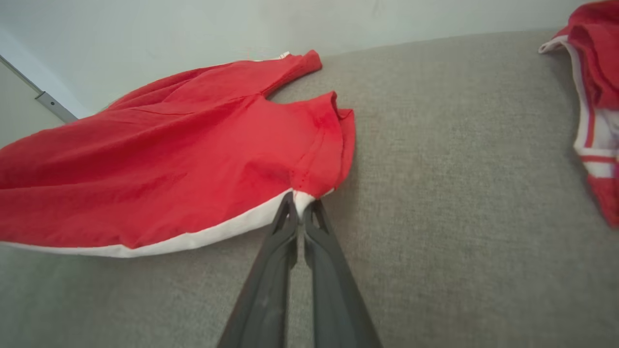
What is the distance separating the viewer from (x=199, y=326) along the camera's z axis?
128 mm

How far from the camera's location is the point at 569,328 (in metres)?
0.087

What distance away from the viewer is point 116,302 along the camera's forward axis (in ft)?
0.499

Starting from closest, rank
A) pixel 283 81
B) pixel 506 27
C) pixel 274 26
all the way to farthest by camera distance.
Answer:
pixel 283 81 < pixel 506 27 < pixel 274 26

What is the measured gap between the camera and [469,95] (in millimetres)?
167

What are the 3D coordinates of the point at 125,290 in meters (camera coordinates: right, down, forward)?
(-0.123, 0.079, 0.154)

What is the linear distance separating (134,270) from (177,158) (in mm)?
88

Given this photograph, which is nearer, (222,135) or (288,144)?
(288,144)

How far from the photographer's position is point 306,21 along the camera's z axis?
0.399 metres

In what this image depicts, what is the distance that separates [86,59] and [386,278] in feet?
2.992

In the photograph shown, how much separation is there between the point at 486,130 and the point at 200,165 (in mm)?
198

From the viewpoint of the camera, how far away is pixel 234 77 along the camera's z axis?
0.858ft

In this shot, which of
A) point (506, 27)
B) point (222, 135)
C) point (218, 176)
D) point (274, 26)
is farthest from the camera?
point (274, 26)

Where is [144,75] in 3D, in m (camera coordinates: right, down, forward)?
(-0.435, -0.255, 0.616)

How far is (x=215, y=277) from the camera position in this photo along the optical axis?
0.459 feet

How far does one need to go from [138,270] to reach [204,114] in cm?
13.2

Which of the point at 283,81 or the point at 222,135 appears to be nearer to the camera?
the point at 222,135

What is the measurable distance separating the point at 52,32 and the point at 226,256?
2.882 feet

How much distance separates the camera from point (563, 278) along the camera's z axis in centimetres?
9.6

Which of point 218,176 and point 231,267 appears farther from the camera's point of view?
point 218,176

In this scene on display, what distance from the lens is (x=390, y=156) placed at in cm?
15.2

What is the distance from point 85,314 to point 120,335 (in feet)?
0.133

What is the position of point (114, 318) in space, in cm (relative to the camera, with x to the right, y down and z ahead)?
(-12.5, 9.4, 14.7)
